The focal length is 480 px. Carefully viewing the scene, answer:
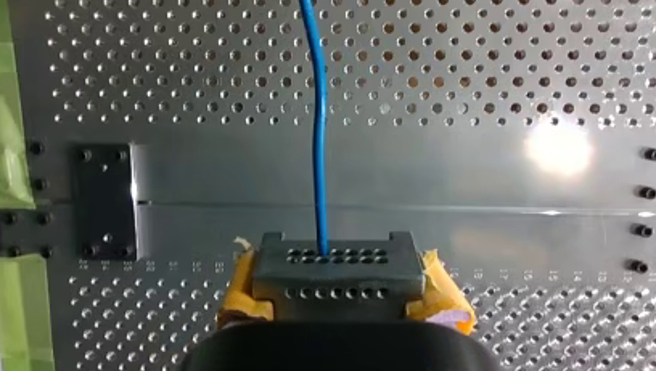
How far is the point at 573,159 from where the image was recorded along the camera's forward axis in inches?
15.10

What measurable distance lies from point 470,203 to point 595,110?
11.8cm

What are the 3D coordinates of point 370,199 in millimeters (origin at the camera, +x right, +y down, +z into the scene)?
(35, 12, 398)

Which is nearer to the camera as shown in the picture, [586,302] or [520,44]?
[520,44]

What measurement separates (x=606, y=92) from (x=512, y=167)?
0.292ft

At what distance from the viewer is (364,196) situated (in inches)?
15.68

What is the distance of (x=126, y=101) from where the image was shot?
1.308 feet

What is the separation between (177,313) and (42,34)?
0.26 m

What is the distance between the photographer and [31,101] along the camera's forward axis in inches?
15.89

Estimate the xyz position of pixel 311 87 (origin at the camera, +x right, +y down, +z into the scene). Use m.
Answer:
(-0.013, -0.078, 0.388)

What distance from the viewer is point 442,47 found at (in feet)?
1.24

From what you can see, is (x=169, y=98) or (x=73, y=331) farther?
(x=73, y=331)

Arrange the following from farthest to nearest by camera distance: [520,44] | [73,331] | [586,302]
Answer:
1. [73,331]
2. [586,302]
3. [520,44]

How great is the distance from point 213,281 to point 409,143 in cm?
20.4

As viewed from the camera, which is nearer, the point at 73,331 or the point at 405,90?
the point at 405,90

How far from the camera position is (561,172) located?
386 millimetres

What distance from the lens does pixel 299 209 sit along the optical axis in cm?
40.3

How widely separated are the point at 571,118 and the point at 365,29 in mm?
174

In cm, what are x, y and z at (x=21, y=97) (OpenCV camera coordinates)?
(-25.3, -7.3, 40.3)

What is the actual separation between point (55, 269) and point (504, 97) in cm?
40.5

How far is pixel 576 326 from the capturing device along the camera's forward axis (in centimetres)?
40.4

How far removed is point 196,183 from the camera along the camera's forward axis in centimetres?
40.6

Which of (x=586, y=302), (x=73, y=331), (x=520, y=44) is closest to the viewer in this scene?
(x=520, y=44)
